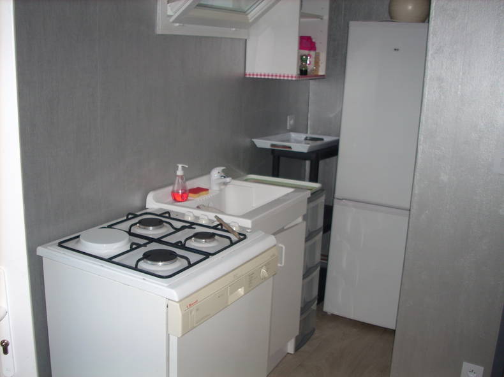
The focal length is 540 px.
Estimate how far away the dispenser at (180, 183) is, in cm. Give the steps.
Opposite edges: (179, 163), (179, 202)
Physical size ≈ 17.2 cm
Size in the image = 202 - 163 = 39 px
Depth = focal length × physical size / size in the image = 540 × 17.2 / 39 = 238.2 cm
